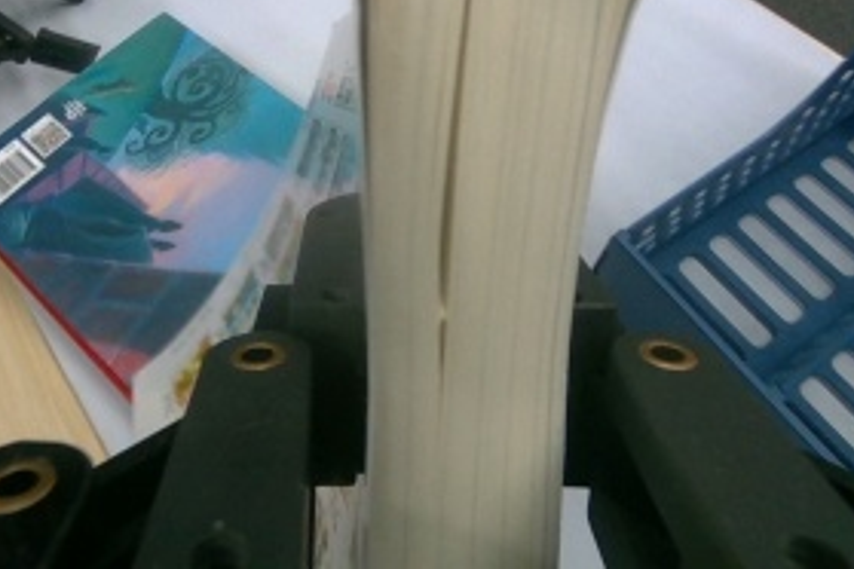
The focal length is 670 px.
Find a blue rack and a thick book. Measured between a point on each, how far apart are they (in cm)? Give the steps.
Blue rack: at (821, 255), depth ≈ 36.7 cm
Thick book: at (120, 194), depth ≈ 36.1 cm
Difference in the image plane ≈ 38.8 cm
Depth difference = 36.7 - 36.1 = 0.6 cm
Total distance = √(difference in the image plane² + depth difference²) = √(38.8² + 0.6²) = 38.8 cm
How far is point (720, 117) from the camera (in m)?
0.419
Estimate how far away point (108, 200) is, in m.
0.359
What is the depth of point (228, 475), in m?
0.055
